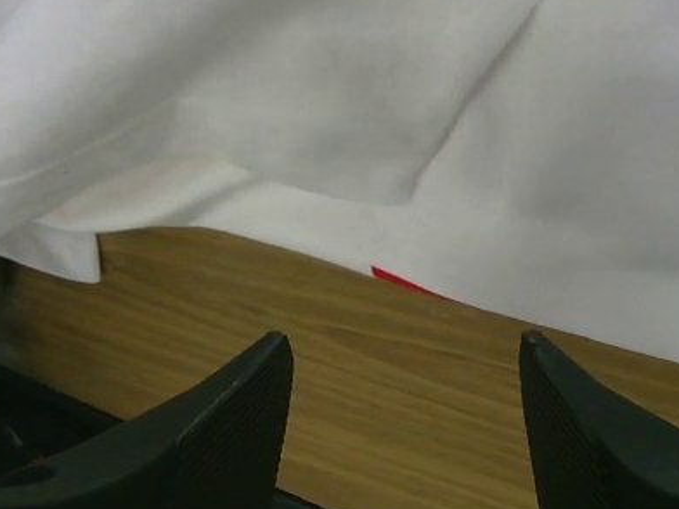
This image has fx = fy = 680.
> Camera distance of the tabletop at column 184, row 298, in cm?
It's about 29.1 cm away.
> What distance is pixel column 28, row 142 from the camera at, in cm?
Pixel column 28, row 142 sits about 16.4 cm away.
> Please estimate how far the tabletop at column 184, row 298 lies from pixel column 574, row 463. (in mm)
It's about 221 mm.
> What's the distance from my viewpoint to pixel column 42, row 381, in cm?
Approximately 40.8 cm.
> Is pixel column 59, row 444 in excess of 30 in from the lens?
no
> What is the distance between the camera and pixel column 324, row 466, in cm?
Close to 29.9 cm.
